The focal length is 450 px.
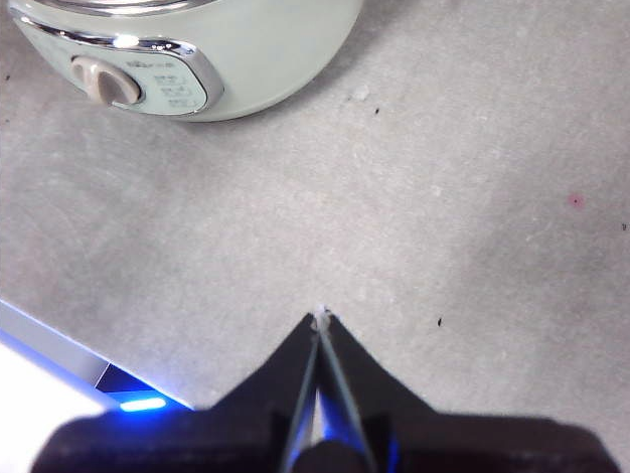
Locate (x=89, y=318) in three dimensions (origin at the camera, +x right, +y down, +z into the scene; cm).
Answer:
(-16.4, 6.0, 33.5)

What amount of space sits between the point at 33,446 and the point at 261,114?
0.953ft

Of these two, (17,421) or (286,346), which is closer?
(286,346)

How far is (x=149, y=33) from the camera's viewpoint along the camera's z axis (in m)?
0.237

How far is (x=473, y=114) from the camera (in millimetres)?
348

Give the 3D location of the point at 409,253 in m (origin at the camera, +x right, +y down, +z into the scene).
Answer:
(0.069, 0.012, 0.330)

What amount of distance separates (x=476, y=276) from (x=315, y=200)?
0.129 meters

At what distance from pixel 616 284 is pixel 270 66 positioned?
0.918 ft

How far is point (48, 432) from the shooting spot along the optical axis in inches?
12.63

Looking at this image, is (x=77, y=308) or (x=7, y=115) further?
(x=7, y=115)

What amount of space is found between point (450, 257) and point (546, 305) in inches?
2.88

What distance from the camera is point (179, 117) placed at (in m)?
0.325

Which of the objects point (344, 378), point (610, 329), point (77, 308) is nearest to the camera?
point (344, 378)

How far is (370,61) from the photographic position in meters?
0.362

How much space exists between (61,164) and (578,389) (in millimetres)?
411

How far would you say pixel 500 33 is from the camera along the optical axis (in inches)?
14.14

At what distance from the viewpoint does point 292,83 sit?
321 mm

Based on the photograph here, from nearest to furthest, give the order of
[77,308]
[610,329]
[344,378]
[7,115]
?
1. [344,378]
2. [610,329]
3. [77,308]
4. [7,115]

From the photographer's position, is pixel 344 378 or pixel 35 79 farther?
pixel 35 79

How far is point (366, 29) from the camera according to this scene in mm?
368

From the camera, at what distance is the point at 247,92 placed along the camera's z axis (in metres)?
0.302

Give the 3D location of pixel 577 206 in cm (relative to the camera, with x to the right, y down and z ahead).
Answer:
(19.1, -2.2, 32.8)

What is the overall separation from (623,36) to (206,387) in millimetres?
415
